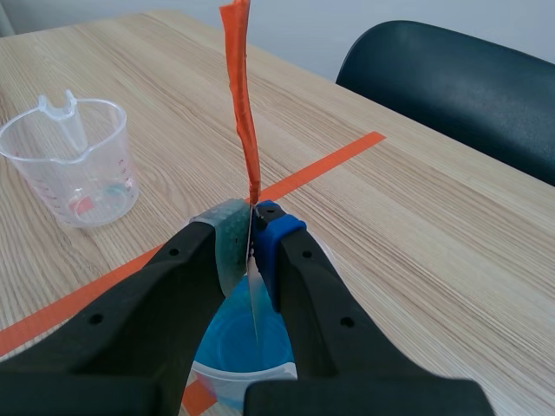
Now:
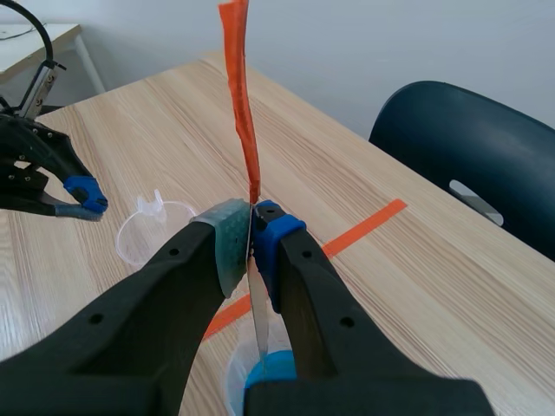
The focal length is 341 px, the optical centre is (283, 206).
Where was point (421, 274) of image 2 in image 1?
[411, 200]
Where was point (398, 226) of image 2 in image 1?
[378, 156]
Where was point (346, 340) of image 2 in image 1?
on the gripper
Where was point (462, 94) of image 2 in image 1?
[435, 30]
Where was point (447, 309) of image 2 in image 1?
[448, 235]
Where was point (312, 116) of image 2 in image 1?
[271, 62]
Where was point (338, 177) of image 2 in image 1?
[305, 112]
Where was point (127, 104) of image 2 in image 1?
[47, 46]
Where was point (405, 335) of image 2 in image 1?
[403, 264]
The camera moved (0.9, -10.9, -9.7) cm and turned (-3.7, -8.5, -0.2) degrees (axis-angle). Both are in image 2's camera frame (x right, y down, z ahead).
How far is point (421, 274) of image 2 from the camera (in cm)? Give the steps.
In image 1: (411, 200)
Lens distortion: small
Corrected for the turn = (411, 200) rotated by (3.7, 8.5, 0.2) degrees = (473, 177)
Disparity in y = 177 − 274 = -97 px
Pixels from centre = 177 − 206 = -29 px
Depth = (focal length × move down − pixels from centre × move ahead) / disparity = (341 × (-10.9) − (-29) × (-9.7)) / (-97) = (-3716.9 − 281.3) / (-97) = -3998.2 / (-97) = 41.2 cm
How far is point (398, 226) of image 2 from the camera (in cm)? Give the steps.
In image 1: (378, 156)
Lens distortion: small
Corrected for the turn = (378, 156) rotated by (3.7, 8.5, 0.2) degrees = (437, 130)
Disparity in y = 130 − 226 = -96 px
Pixels from centre = 130 − 206 = -76 px
Depth = (focal length × move down − pixels from centre × move ahead) / disparity = (341 × (-10.9) − (-76) × (-9.7)) / (-96) = (-3716.9 − 737.2) / (-96) = -4454.1 / (-96) = 46.4 cm
